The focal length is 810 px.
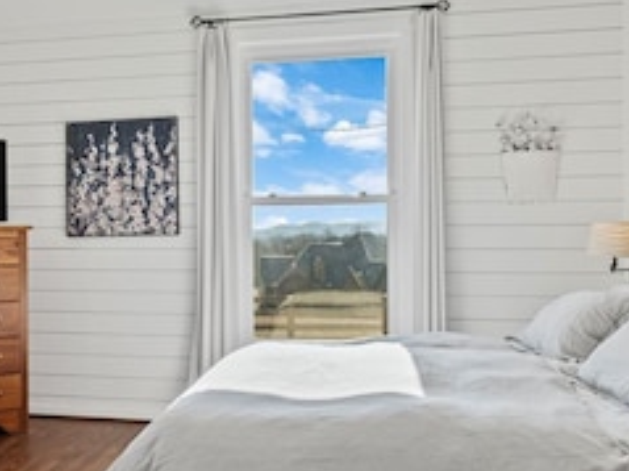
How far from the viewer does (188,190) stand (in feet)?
16.7

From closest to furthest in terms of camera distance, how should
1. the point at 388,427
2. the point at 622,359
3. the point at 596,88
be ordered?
the point at 388,427, the point at 622,359, the point at 596,88

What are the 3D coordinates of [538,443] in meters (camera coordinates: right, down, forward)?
(0.54, 0.52, 2.12)

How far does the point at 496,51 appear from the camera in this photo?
4923 millimetres

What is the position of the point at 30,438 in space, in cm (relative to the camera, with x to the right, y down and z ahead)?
(-168, 119, 457)

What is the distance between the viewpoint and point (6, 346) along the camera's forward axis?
15.3ft

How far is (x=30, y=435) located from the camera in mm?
4631

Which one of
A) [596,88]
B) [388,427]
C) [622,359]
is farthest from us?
[596,88]

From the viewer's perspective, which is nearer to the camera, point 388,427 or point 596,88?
point 388,427

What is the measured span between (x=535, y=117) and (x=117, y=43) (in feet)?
8.51

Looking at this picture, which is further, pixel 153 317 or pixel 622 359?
pixel 153 317

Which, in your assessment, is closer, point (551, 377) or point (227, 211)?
point (551, 377)

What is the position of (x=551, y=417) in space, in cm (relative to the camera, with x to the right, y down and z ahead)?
(60, 48, 224)

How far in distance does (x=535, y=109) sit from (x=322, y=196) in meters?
1.32

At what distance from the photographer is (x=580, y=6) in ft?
16.0

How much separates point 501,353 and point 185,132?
2.56 metres

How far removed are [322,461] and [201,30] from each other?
137 inches

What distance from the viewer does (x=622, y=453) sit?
210 cm

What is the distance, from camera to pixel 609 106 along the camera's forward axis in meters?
4.88

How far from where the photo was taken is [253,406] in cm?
234

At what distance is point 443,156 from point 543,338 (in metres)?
1.66

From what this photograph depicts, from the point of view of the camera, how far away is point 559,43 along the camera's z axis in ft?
16.1

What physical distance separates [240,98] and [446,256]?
157 cm
